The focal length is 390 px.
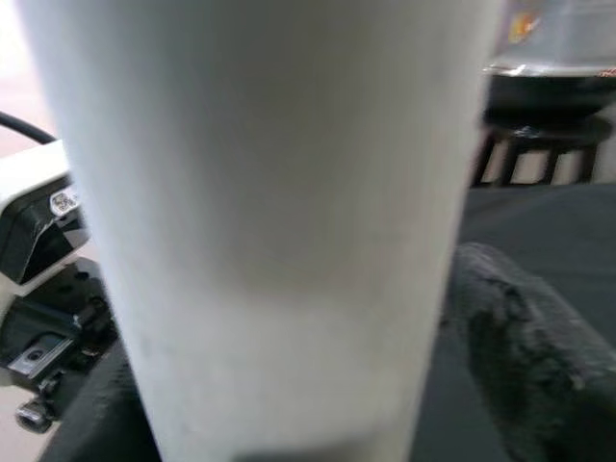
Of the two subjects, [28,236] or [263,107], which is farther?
[28,236]

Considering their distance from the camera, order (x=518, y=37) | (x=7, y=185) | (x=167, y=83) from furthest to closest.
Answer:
(x=518, y=37) → (x=7, y=185) → (x=167, y=83)

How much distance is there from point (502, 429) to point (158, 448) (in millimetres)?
57

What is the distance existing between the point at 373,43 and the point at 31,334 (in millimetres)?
179

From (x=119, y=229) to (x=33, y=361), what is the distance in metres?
0.142

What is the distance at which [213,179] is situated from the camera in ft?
0.145

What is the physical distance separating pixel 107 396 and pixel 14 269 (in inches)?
4.67

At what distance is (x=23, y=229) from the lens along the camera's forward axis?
0.449ft

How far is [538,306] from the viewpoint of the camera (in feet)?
0.209

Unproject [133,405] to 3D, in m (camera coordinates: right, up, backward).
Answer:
(-0.027, -0.028, -0.060)

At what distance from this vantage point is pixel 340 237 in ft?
0.154

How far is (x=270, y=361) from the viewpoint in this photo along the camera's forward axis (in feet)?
0.180

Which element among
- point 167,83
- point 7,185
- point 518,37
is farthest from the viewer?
point 518,37

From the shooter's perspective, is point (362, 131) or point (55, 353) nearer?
point (362, 131)

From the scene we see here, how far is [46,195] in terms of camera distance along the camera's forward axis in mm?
140

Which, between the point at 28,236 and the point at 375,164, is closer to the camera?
the point at 375,164

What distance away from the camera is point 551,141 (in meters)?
0.831

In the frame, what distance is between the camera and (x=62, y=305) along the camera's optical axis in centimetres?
15.8

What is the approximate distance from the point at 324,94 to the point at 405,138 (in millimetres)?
10

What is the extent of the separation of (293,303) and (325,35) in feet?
0.104

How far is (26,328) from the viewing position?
0.515 feet

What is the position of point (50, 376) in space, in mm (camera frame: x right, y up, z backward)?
(-105, -62, -158)

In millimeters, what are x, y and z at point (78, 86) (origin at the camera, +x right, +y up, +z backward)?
(-25, 15, -42)
